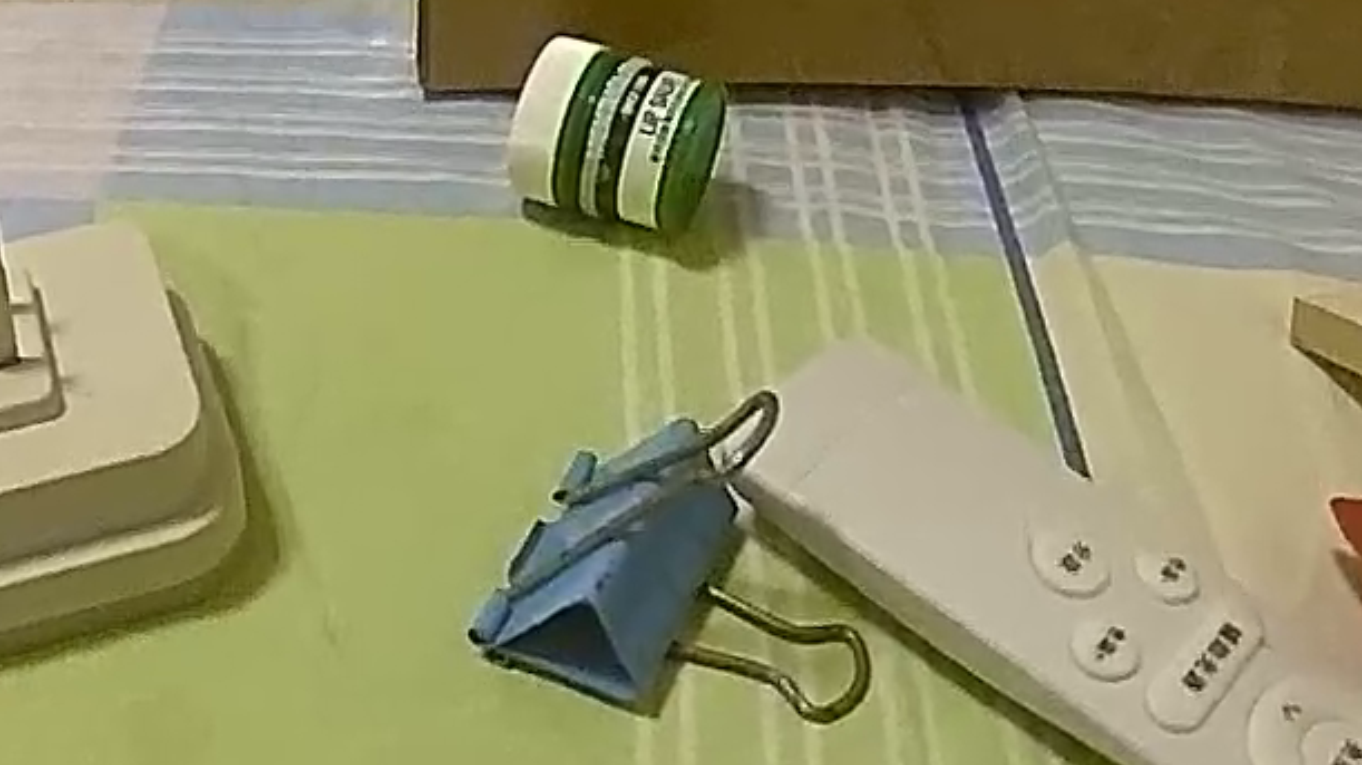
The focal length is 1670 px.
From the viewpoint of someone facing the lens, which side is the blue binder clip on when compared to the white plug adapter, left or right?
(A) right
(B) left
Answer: (B)
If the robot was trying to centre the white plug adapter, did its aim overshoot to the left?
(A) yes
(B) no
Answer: (B)
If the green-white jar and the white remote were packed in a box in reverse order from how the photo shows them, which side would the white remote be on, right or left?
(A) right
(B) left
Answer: (B)
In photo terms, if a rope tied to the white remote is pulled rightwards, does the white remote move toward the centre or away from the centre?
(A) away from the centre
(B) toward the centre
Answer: (A)
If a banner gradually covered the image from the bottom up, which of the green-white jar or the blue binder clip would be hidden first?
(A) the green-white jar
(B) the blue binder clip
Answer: (B)
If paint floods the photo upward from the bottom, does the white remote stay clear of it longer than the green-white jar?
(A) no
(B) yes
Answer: (A)
